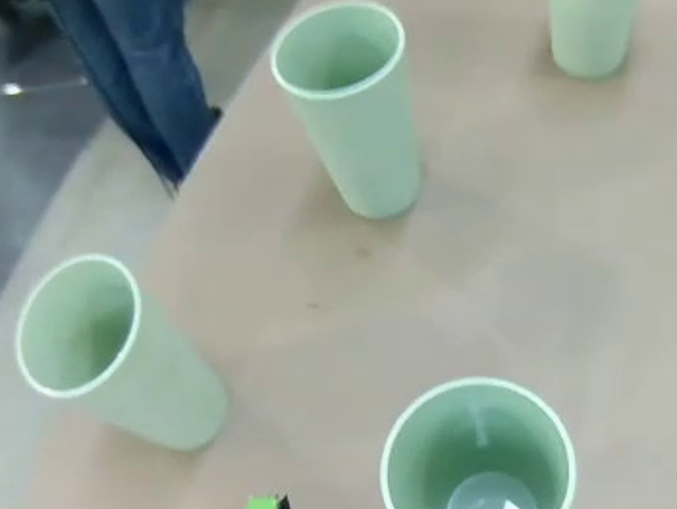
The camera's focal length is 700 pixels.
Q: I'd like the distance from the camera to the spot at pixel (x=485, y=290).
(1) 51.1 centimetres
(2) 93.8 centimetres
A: 1
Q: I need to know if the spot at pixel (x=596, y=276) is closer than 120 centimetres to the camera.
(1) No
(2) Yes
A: 2
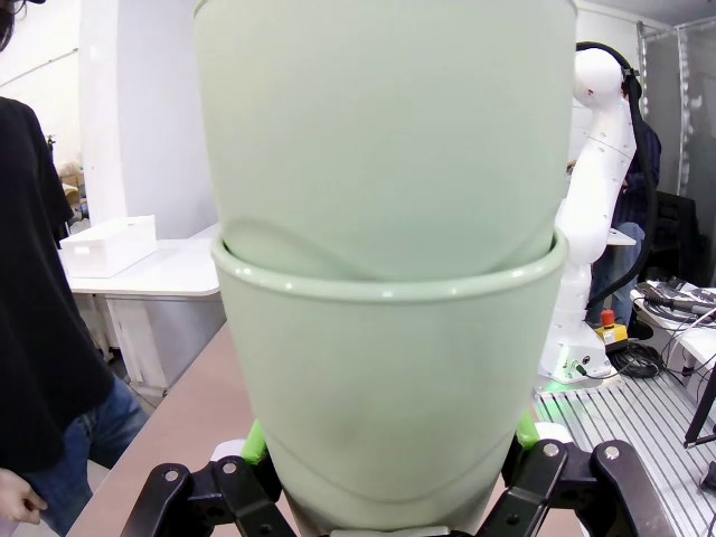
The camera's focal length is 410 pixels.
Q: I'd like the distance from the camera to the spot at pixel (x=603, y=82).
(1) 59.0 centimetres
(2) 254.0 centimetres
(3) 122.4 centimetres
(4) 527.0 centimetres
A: 1
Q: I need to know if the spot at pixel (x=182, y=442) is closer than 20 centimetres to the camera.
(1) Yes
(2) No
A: 2
